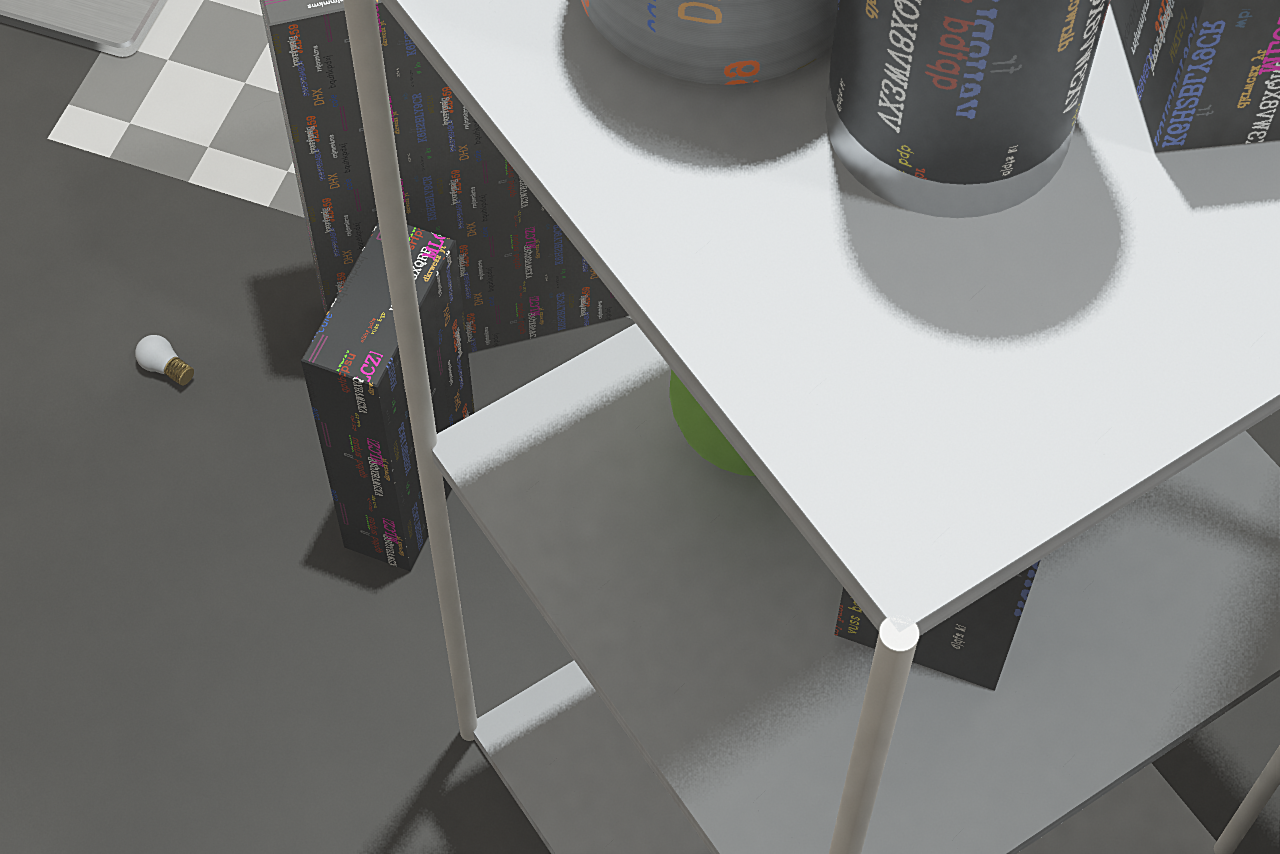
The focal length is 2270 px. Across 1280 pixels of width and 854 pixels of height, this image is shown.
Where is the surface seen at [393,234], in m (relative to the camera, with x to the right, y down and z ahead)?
(-0.083, -0.065, 0.768)

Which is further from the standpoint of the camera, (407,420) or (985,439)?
(407,420)

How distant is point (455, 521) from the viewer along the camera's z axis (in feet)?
3.987

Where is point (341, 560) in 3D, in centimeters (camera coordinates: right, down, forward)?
(-15.8, 7.1, 120.3)

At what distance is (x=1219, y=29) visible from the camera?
57.0cm

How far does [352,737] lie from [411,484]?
132 mm

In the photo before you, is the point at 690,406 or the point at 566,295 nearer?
the point at 690,406

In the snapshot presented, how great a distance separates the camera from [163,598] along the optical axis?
3.909ft

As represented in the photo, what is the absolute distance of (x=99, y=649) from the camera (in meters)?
1.176

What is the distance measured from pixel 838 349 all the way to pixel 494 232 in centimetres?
61.4

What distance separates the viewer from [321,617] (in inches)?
46.71

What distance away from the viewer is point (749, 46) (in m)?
0.604

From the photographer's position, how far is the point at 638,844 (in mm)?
1114

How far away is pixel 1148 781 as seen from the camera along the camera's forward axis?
113.2 centimetres

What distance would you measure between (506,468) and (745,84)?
300mm

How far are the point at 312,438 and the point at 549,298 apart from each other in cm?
15.0

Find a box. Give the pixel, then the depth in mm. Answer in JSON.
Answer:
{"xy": [376, 397], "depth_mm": 1046}

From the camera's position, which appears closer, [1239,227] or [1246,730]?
[1239,227]
